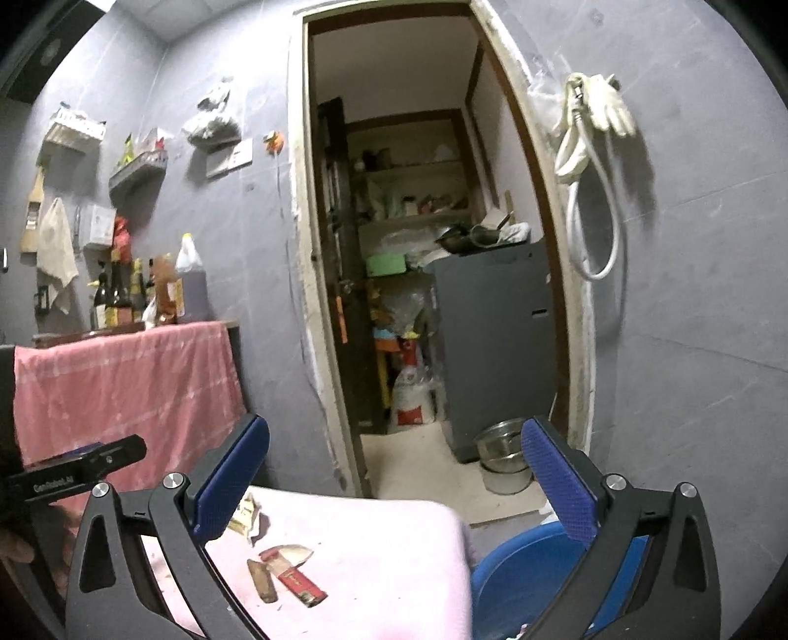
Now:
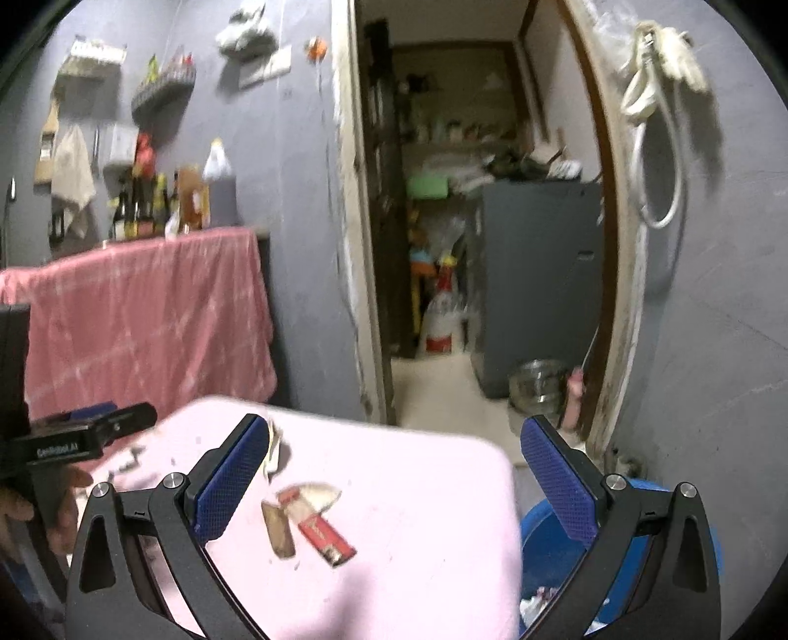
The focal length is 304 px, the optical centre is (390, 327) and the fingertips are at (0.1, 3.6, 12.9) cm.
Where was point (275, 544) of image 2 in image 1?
[260, 591]
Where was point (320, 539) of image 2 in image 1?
[297, 586]
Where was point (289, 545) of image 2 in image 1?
[272, 592]
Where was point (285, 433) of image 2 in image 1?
[263, 507]
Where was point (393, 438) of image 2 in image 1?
[357, 506]
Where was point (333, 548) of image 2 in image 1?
[307, 592]
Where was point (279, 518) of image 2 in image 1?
[262, 572]
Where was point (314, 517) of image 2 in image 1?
[291, 570]
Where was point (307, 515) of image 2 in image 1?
[285, 569]
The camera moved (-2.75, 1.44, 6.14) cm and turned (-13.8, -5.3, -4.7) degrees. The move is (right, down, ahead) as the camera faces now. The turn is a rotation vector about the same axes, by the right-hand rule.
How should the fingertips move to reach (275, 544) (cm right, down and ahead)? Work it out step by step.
Match in image 1: (260, 591)
Lens distortion: too large to triangulate
Depth ~ 17.2 cm
Right of the camera ~ -8.6 cm
Down from the camera ~ 16.3 cm
From the fingertips = (right, down, depth) - fingertips = (-8.6, 16.3, 17.2) - (0.1, 3.6, 12.9) = (-8.7, 12.7, 4.3) cm
Between the fingers? no
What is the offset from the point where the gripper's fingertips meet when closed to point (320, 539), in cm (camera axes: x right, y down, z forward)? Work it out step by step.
Match in image 1: (297, 586)
Lens distortion: too large to triangulate
Depth ~ 18.1 cm
Right of the camera ~ -5.2 cm
Down from the camera ~ 15.8 cm
From the fingertips = (right, down, depth) - fingertips = (-5.2, 15.8, 18.1) - (0.1, 3.6, 12.9) = (-5.3, 12.2, 5.2) cm
Between the fingers? no
